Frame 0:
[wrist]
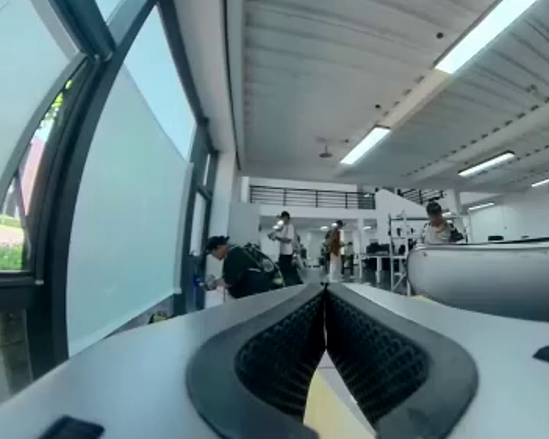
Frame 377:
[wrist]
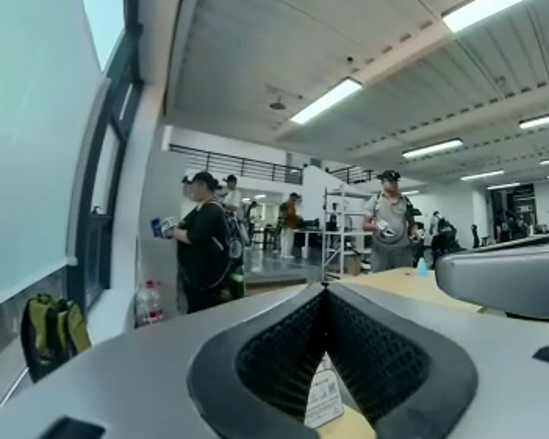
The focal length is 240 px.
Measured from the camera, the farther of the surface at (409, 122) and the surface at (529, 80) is the surface at (409, 122).
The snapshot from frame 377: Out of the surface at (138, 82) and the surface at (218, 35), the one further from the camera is the surface at (138, 82).
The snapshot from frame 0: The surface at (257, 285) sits 2.50m from the camera.
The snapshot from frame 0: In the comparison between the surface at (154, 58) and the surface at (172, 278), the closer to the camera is the surface at (154, 58).
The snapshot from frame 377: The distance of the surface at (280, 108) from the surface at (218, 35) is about 1.05m.
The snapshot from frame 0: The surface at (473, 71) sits 1.51m from the camera.
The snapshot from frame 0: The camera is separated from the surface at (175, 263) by 2.24m.
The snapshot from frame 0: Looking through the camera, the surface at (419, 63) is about 1.59m away.
